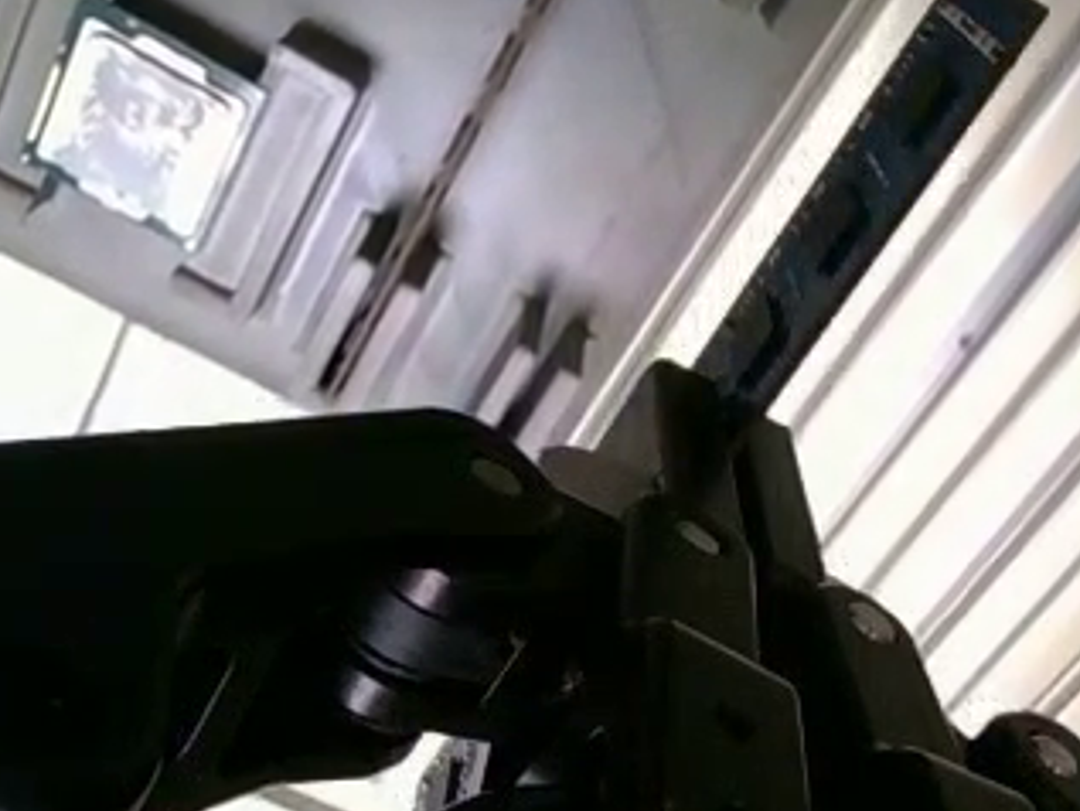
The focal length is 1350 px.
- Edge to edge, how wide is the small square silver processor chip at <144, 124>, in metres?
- Around 0.036 m across.
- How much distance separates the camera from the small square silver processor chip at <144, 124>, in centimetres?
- Looks like 25.6 cm.
